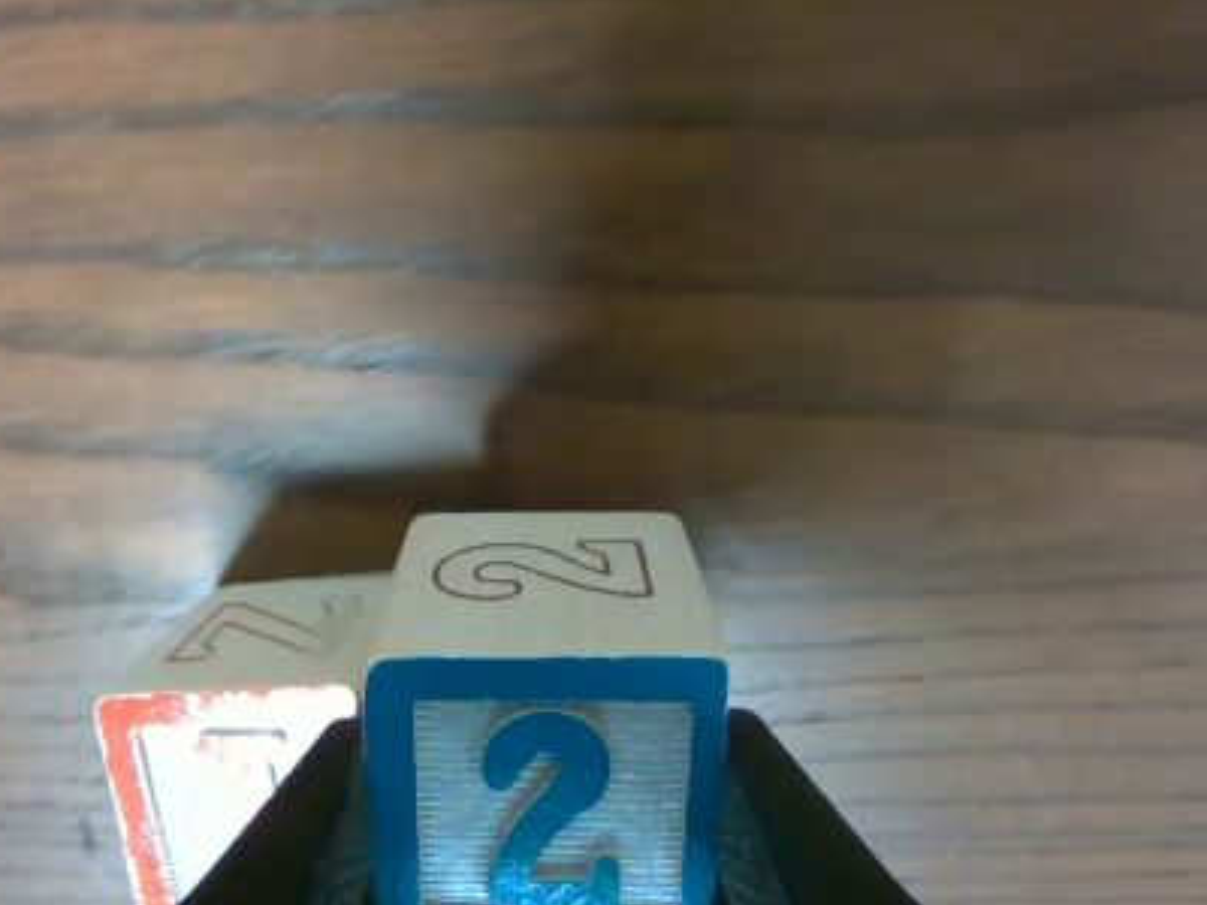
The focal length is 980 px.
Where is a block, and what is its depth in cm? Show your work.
Position in the image: (547, 662)
Edge pixels: (366, 728), (722, 728)
Span in the image = 722 - 366 = 356 px
True span: about 2.9 cm
Depth = focal length * true span / span in the image = 980 * 2.9 / 356 = 8.0 cm
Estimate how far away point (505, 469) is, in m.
0.12
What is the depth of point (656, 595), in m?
0.09
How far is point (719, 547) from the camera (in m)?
0.12
